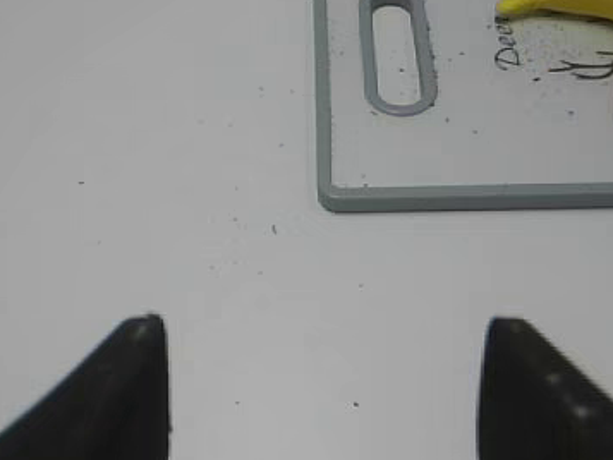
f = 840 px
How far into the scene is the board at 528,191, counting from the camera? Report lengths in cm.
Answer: 42.0 cm
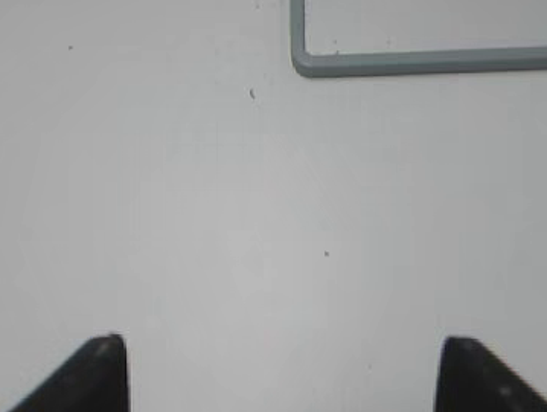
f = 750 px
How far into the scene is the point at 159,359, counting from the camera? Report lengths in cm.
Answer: 35.0 cm
